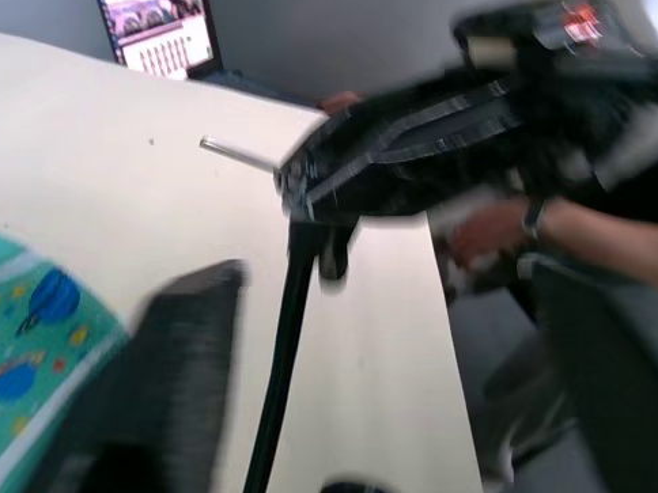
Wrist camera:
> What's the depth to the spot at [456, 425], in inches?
12.7 inches
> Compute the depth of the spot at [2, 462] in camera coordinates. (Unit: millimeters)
170 millimeters
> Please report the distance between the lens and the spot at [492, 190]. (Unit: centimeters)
13.3 centimeters
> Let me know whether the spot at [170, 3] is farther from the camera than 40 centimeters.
yep
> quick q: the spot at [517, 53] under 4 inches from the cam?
nope
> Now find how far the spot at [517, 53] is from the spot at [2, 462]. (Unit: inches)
7.6 inches
